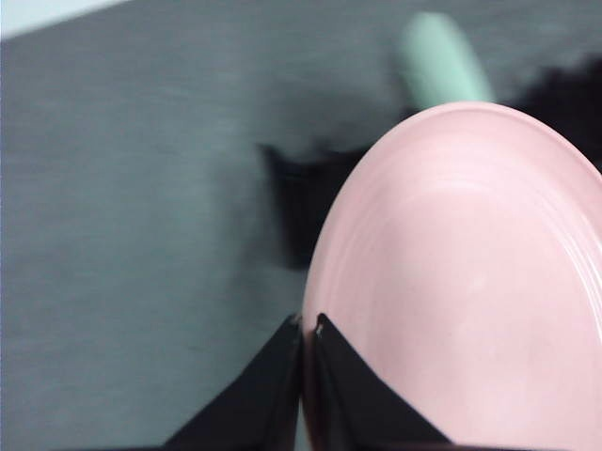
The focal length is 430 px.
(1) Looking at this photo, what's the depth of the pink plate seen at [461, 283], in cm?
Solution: 15.5 cm
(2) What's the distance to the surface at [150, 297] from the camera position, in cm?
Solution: 46.8 cm
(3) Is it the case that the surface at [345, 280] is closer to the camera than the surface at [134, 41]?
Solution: yes
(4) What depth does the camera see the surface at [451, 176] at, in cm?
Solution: 16.7 cm
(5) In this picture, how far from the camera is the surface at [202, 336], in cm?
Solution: 44.7 cm
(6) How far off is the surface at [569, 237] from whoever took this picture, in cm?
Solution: 18.9 cm
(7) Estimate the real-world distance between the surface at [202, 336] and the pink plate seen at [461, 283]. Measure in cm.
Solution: 35.0 cm
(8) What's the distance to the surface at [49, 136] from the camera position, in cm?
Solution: 55.8 cm
